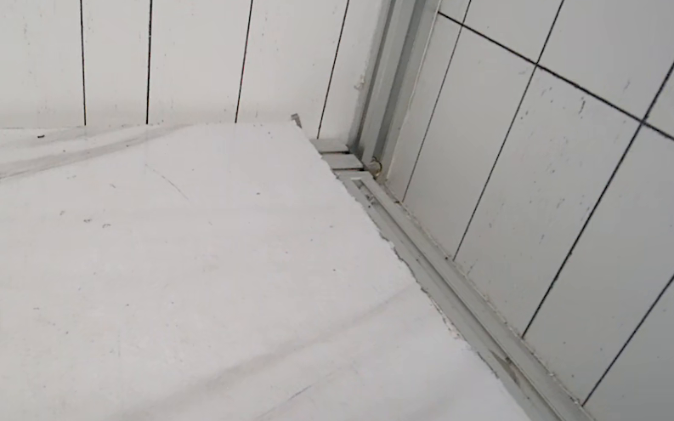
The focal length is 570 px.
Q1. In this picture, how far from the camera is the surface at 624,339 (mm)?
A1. ~341 mm.

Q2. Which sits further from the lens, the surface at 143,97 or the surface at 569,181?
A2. The surface at 143,97.

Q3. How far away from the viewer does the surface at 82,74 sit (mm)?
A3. ~422 mm.

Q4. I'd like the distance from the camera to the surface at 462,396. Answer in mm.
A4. ~293 mm.

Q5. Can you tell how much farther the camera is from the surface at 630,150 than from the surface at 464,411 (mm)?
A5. ~65 mm.

